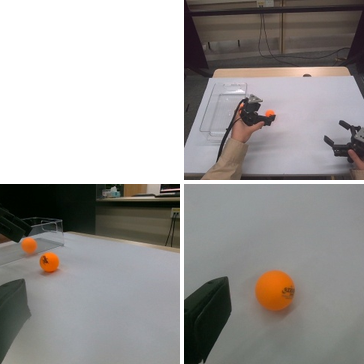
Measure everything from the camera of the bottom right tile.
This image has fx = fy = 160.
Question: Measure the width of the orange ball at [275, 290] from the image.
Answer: 3.7 centimeters

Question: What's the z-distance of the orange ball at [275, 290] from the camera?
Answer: 14.8 centimeters

